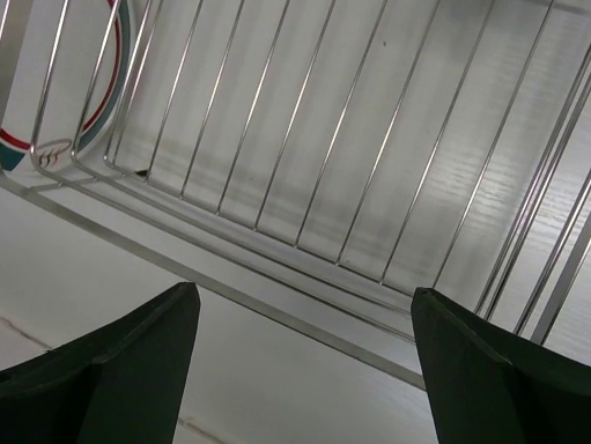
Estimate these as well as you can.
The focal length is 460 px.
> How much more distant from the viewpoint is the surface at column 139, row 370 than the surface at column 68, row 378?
2.5 cm
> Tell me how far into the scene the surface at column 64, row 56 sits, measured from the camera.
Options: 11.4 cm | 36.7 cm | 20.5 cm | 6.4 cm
36.7 cm
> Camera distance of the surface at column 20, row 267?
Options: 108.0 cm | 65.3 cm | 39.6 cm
39.6 cm
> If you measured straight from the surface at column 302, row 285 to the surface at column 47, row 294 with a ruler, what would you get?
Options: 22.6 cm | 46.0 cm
22.6 cm
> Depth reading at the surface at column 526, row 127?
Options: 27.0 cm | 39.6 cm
27.0 cm
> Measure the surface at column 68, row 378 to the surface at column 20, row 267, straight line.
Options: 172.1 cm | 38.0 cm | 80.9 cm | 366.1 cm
38.0 cm
